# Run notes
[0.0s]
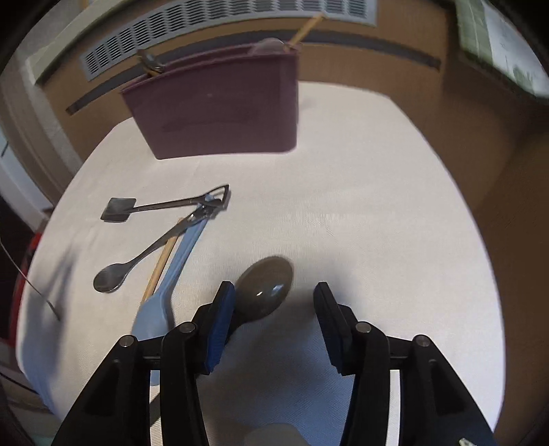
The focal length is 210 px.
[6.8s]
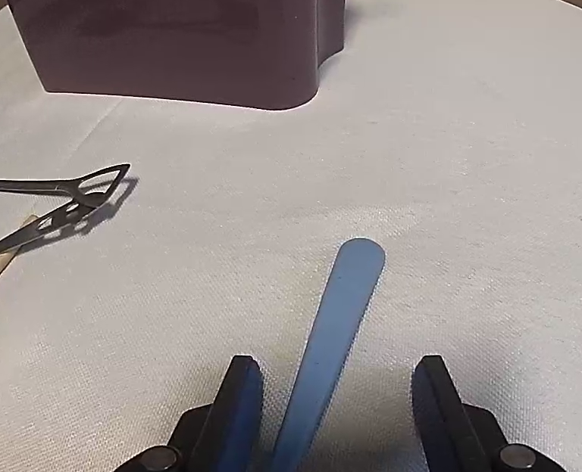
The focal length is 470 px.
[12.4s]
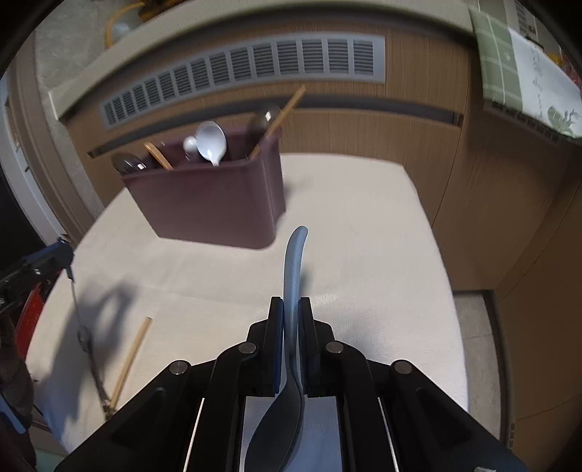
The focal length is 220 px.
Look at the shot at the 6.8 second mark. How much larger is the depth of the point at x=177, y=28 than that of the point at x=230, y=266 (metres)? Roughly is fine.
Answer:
0.04 m.
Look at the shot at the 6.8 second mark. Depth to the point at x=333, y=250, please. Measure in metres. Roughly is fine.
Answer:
0.15 m.
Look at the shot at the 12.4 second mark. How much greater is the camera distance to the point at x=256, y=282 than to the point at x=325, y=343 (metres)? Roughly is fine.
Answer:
0.13 m.
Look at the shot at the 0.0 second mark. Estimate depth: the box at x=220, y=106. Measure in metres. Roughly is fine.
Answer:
0.16 m.
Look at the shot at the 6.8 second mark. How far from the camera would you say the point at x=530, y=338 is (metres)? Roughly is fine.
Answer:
0.12 m.
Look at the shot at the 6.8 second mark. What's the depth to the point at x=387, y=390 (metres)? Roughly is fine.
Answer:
0.12 m.
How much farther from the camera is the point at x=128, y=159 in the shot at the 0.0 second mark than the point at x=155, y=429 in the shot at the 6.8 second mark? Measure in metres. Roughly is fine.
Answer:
0.12 m.
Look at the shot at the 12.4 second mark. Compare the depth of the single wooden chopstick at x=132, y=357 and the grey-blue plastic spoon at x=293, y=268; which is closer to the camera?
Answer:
The grey-blue plastic spoon.
